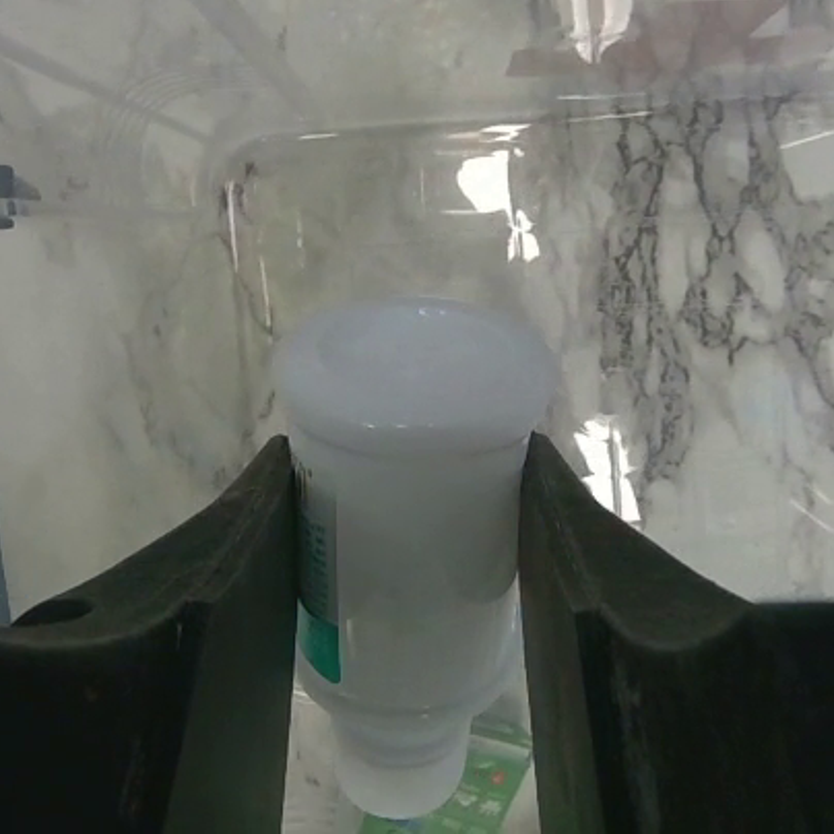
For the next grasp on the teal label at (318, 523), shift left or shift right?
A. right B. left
B. left

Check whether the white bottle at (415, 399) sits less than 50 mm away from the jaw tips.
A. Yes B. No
A. Yes

